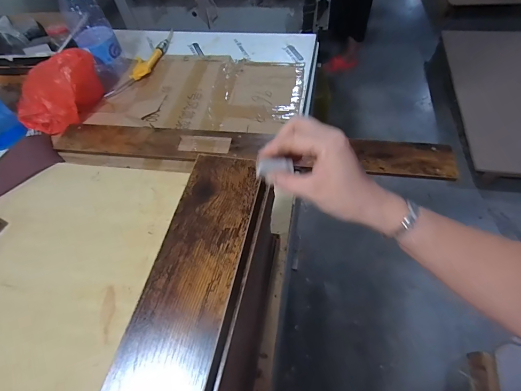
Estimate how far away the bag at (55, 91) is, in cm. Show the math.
Endpoints: (61, 51), (61, 133)
True span ≈ 19.8 cm
Span in pixels = 133 − 51 = 82 px
Focal length ≈ 300 px
Depth = focal length × true span ÷ span in pixels = 300 × 19.8 ÷ 82 = 72.4 cm
